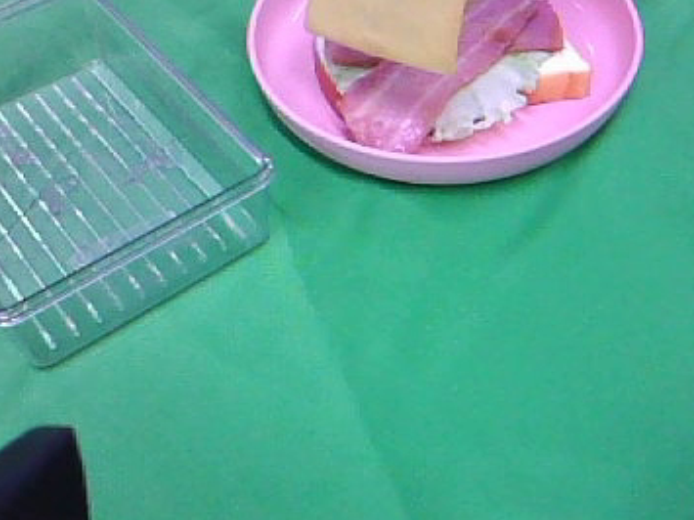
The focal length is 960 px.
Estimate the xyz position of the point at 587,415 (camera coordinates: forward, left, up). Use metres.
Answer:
(0.399, -0.100, -0.065)

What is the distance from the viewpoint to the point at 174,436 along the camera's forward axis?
40.4cm

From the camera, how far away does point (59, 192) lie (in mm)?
493

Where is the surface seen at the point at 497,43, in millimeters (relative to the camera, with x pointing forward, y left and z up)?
(498, -79, 113)

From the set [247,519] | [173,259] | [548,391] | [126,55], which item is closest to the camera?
[247,519]

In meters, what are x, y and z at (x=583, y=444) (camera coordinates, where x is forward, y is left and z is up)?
(0.391, -0.096, -0.075)

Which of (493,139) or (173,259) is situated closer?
(173,259)

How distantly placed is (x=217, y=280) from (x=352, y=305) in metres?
0.065

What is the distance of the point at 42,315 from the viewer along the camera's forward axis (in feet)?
1.339

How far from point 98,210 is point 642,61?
0.305 m

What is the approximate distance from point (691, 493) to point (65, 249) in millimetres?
300

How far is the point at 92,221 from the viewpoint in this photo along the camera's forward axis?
47.9 cm

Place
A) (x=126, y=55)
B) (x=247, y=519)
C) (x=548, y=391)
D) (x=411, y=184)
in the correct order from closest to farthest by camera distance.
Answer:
(x=247, y=519)
(x=548, y=391)
(x=411, y=184)
(x=126, y=55)

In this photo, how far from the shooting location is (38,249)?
1.542ft

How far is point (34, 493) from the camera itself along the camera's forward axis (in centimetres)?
10.5

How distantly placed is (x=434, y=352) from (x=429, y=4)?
6.08 inches

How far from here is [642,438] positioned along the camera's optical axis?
0.391 meters

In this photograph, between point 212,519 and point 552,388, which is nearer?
point 212,519

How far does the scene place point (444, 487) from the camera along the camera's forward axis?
383 mm

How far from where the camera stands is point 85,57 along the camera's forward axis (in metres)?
0.551

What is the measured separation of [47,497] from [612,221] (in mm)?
391

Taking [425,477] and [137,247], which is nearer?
[425,477]

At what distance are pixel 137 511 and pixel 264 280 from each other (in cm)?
11.9
